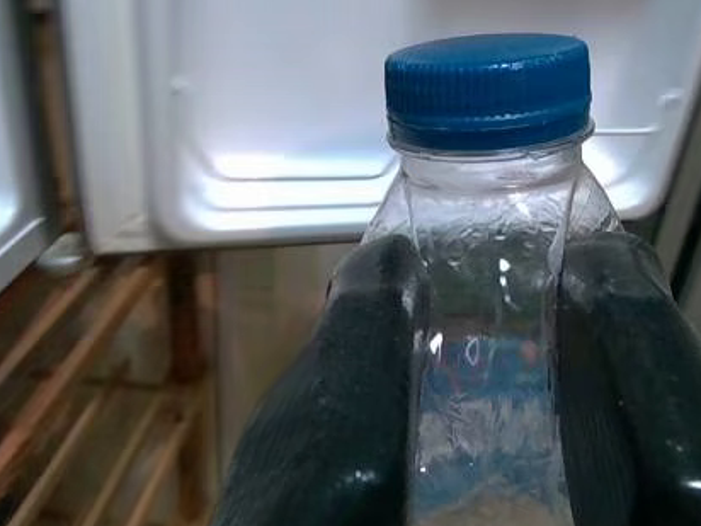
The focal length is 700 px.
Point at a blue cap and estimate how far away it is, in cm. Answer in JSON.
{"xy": [487, 91], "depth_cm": 8.4}
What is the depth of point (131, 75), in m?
0.35
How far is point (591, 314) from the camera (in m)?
0.07
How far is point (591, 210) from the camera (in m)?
0.10
